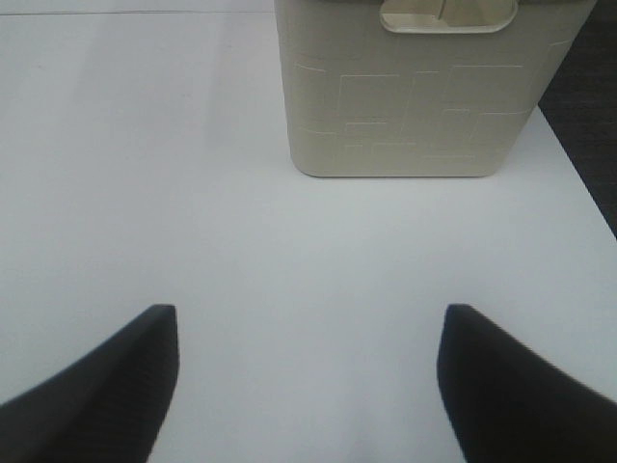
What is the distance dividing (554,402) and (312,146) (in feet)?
1.19

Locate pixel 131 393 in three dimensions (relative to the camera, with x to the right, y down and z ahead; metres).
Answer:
(-0.033, 0.033, 0.091)

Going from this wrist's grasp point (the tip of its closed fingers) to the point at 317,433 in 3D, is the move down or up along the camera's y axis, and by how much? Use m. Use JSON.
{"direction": "down", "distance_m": 0.118}

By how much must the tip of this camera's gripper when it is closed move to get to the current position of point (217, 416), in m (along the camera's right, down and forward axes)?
(-0.064, 0.109, 0.219)

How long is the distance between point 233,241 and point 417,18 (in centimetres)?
43.5

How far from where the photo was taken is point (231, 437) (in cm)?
33.1

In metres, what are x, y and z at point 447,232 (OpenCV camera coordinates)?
(0.124, 0.016, 0.431)

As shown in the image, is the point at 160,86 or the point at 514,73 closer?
the point at 514,73

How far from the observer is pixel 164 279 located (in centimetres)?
40.2

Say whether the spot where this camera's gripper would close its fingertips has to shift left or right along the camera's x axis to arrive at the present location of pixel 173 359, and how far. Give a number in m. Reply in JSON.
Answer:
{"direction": "left", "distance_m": 0.032}

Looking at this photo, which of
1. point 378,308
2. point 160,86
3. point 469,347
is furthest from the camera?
point 160,86

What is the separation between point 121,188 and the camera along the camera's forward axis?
1.501ft

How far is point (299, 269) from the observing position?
40.8cm

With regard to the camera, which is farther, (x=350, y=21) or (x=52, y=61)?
(x=52, y=61)

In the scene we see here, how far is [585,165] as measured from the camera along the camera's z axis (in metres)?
1.65

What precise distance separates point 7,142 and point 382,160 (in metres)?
0.38

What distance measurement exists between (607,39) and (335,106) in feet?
7.50

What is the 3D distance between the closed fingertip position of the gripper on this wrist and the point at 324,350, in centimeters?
25.6

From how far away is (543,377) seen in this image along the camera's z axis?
3.32 inches

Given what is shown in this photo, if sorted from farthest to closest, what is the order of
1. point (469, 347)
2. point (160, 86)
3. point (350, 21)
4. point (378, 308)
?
point (160, 86) > point (378, 308) > point (350, 21) > point (469, 347)

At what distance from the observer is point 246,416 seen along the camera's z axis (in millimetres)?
339

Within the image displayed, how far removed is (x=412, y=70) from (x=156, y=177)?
10.19 inches

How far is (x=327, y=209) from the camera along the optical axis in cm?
44.8

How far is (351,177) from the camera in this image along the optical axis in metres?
0.47

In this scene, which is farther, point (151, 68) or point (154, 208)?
point (151, 68)

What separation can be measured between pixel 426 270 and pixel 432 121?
124mm

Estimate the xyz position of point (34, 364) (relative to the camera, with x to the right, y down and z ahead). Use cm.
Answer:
(-19.8, 10.8, 35.1)
